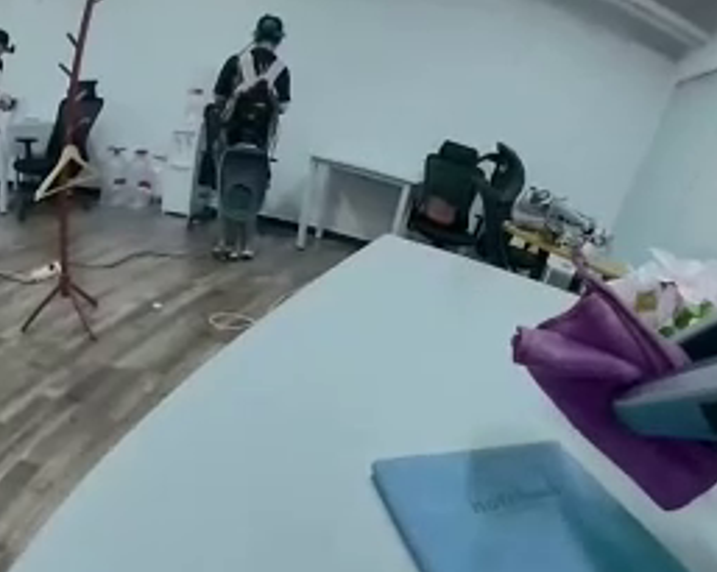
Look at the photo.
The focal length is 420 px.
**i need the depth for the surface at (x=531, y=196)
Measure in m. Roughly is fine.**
2.3 meters

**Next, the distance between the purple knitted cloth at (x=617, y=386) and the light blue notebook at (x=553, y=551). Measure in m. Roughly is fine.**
0.1 meters

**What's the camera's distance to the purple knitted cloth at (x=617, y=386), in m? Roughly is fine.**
0.2 meters

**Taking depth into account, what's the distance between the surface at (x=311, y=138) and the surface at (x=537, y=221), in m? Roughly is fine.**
2.5 meters

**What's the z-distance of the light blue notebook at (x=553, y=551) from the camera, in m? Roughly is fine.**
0.2 meters

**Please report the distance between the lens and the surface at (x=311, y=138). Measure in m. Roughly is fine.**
4.1 meters

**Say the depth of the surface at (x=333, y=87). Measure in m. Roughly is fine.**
4.0 meters

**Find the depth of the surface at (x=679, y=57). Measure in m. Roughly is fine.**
3.1 meters

